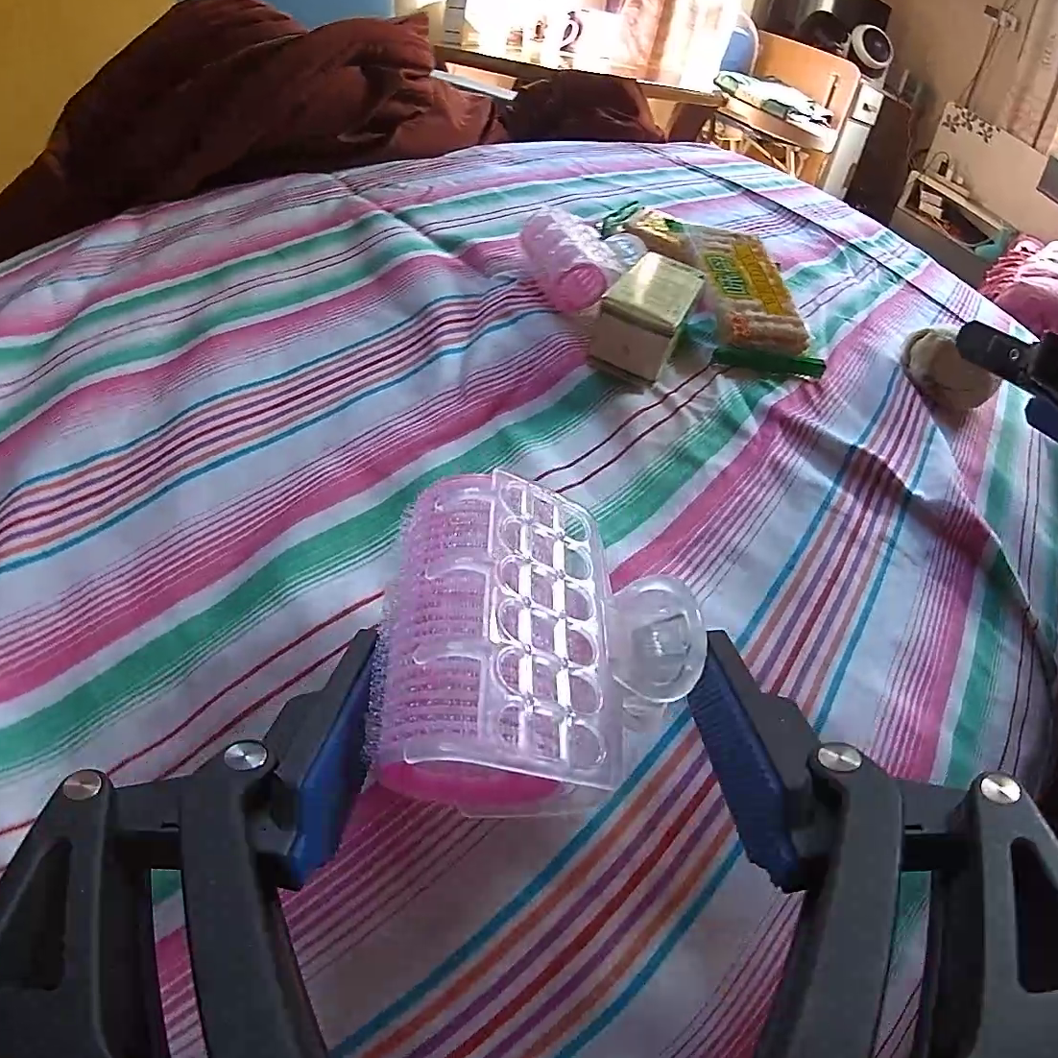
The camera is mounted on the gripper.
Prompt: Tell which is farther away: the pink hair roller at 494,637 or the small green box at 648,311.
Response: The small green box

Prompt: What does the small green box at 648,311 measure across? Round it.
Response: 3 cm

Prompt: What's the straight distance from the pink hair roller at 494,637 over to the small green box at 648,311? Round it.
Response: 16 cm

